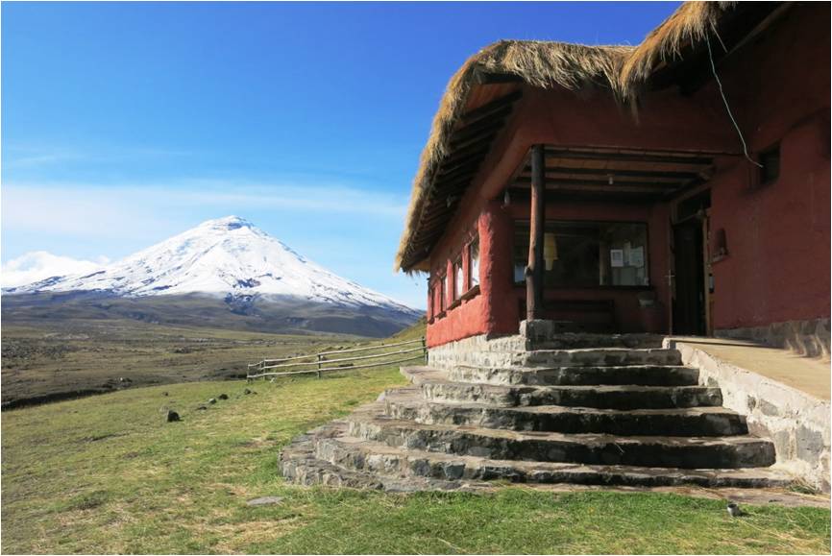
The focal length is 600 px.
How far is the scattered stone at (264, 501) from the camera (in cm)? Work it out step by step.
Endpoints: (246, 502), (282, 499)
Actual span ≈ 27.1 cm
Span in pixels = √((282 − 246)² + (502 − 499)²) = 36 px
Distance = focal length × actual span ÷ span in pixels = 600 × 27.1 ÷ 36 = 451.7 cm
